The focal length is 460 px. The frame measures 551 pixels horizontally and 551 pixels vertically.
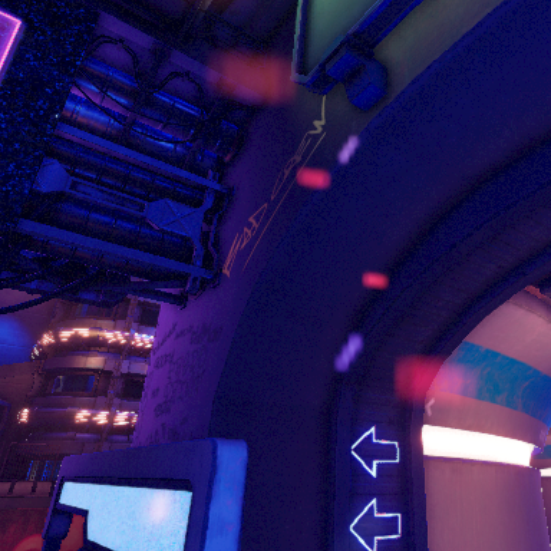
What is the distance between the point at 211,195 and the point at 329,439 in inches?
232

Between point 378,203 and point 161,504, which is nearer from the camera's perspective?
point 161,504

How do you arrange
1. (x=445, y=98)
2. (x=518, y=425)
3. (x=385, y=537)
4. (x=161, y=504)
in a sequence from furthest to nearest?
(x=518, y=425) → (x=385, y=537) → (x=445, y=98) → (x=161, y=504)

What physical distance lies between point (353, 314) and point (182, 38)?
23.2 ft

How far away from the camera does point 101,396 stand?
30.0 meters

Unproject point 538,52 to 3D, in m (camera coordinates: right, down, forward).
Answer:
(3.38, -2.88, 5.24)

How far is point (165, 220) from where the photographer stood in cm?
1007

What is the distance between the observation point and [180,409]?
10.1 metres

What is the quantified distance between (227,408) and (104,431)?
23.4 meters

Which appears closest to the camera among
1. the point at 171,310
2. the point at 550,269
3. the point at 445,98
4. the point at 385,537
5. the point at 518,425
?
the point at 445,98

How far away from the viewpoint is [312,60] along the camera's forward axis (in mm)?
7498

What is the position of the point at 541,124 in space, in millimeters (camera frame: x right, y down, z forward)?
(4088, -2328, 6338)

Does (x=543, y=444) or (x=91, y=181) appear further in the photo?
(x=543, y=444)

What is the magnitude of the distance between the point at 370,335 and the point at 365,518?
12.1 feet

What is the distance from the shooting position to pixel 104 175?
1020 cm

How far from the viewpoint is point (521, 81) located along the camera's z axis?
567 cm

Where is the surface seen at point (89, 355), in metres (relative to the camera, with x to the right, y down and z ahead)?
(-11.11, 4.71, 31.11)

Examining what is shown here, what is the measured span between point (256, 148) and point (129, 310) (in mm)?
23947

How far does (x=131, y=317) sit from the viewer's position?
1261 inches

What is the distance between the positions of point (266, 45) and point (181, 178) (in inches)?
188

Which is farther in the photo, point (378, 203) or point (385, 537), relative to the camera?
point (385, 537)

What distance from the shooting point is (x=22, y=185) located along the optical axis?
8594 millimetres

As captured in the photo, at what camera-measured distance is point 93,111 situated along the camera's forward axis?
10906 mm
